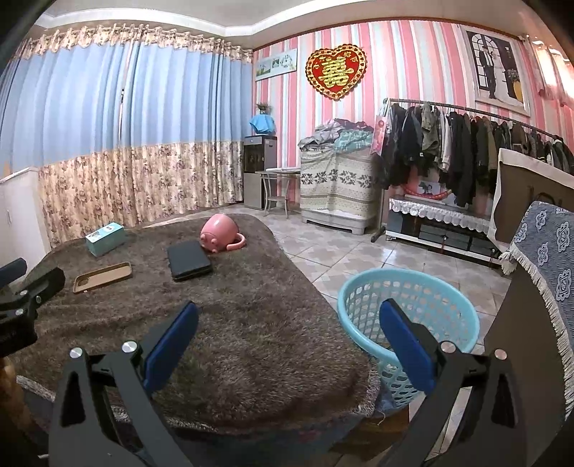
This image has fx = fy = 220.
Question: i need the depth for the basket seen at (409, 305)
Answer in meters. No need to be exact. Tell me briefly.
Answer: The distance from the camera to the basket seen at (409, 305) is 0.40 m.

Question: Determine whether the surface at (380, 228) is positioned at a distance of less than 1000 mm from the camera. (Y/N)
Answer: N

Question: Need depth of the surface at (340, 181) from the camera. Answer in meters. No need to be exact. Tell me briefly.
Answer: From where the picture was taken, the surface at (340, 181) is about 2.04 m away.

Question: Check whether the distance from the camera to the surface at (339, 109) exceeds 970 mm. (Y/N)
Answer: Y

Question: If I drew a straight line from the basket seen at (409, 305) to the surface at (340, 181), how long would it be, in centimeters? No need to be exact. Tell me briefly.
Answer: The basket seen at (409, 305) and the surface at (340, 181) sit about 178 cm from each other.

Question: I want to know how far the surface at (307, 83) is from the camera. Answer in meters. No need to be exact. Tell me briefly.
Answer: Relative to the camera, the surface at (307, 83) sits at a depth of 2.38 m.

